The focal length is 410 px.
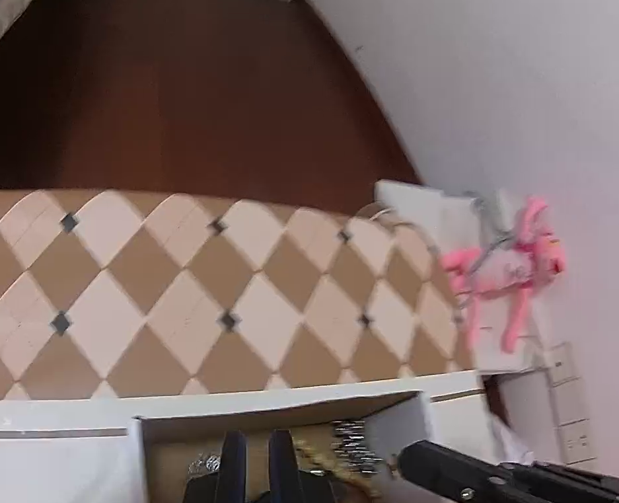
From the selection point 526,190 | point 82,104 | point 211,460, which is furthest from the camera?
point 82,104

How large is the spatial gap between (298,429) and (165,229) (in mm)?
182

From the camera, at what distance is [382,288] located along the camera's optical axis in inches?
14.58

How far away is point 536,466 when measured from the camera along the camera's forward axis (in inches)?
6.25

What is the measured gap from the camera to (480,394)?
35.9 centimetres

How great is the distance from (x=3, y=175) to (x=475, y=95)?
119.0 cm

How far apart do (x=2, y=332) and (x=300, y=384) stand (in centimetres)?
21.6

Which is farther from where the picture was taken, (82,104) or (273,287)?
(82,104)

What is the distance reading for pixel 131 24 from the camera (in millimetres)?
1261

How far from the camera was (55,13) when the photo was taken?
116.6cm

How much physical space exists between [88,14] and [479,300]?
5.353ft

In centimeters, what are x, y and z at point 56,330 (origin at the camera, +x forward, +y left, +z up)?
(22.8, 16.7, -4.6)

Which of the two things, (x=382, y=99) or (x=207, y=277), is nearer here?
(x=207, y=277)

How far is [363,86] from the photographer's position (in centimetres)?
145.8

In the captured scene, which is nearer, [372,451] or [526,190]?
[372,451]

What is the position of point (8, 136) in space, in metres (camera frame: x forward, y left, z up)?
(0.794, 0.731, 0.339)

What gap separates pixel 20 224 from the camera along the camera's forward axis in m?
0.25

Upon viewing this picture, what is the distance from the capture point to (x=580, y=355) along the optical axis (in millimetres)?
703

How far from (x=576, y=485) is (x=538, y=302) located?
0.78m

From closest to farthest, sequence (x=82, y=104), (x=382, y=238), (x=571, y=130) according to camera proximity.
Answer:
(x=382, y=238), (x=571, y=130), (x=82, y=104)

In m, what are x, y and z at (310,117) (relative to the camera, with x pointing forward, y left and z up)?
(1.296, -0.014, 0.446)

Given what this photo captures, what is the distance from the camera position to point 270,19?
65.76 inches

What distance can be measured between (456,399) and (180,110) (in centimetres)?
103.2
